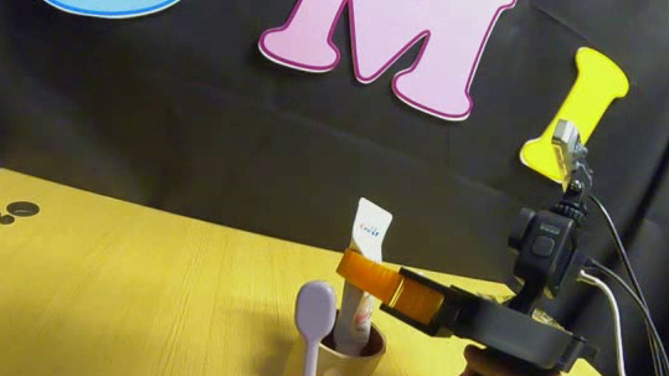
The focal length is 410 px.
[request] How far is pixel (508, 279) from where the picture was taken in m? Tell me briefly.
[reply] Roughly 0.830 m from the viewpoint.
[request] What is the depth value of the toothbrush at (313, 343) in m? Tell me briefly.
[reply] 0.135 m or so.
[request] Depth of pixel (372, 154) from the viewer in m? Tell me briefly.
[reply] Roughly 0.647 m from the viewpoint.
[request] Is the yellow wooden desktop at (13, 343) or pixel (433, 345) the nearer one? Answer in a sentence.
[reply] It looks like the yellow wooden desktop at (13, 343) is nearer.
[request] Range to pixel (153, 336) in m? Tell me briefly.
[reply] Looks like 0.348 m.
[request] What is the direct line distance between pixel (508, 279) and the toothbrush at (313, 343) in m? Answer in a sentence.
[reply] I get 0.824 m.
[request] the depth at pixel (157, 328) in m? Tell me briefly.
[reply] About 0.363 m from the camera.
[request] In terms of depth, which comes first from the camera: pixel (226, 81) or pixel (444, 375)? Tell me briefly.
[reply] Looks like pixel (444, 375).
